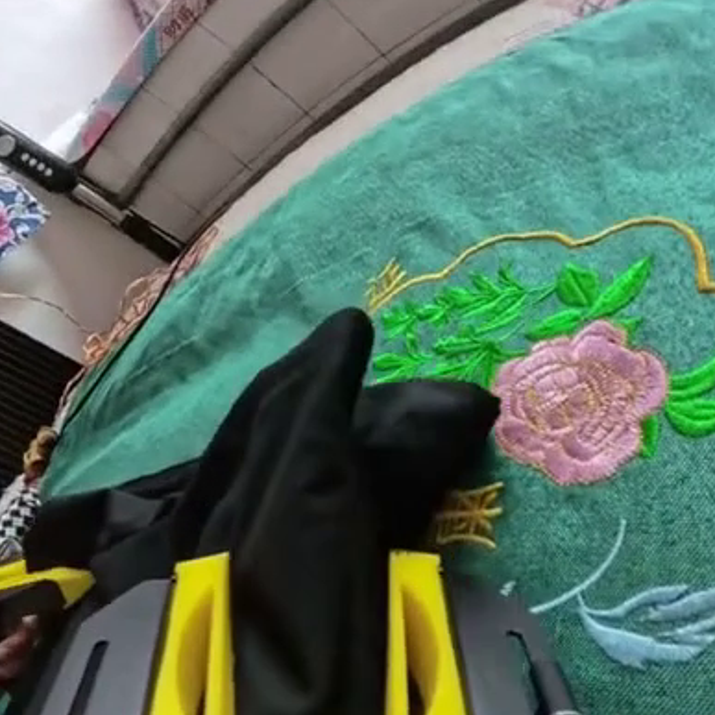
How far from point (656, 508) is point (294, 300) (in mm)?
425

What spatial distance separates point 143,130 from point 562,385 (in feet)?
6.677

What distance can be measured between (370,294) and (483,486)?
23.0 cm

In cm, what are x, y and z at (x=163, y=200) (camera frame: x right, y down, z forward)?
(-76.5, -69.2, 212.8)

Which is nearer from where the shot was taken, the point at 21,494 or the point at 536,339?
the point at 536,339

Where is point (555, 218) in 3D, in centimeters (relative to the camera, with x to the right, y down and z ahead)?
(12.3, -9.4, 33.2)

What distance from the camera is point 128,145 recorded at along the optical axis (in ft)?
6.295

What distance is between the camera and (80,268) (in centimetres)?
200.9

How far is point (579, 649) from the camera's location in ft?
0.524

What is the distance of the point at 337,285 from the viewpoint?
1.602 ft

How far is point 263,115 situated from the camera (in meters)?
1.769

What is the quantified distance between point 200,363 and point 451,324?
454mm

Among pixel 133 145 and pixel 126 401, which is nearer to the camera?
pixel 126 401

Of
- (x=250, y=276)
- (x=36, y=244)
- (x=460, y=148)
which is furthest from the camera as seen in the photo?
(x=36, y=244)

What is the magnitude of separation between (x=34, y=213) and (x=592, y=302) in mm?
2163

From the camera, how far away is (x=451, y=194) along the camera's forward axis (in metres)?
0.437

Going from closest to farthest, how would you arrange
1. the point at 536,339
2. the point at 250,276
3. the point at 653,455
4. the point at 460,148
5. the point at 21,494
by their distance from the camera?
the point at 653,455, the point at 536,339, the point at 460,148, the point at 250,276, the point at 21,494

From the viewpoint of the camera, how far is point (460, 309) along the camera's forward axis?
340 mm

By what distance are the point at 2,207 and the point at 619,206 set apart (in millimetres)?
2133

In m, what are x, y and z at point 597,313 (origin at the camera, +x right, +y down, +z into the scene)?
(0.120, -0.029, 0.261)

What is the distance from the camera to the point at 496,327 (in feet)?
1.012

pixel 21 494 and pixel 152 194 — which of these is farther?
pixel 152 194

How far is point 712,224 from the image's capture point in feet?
0.793
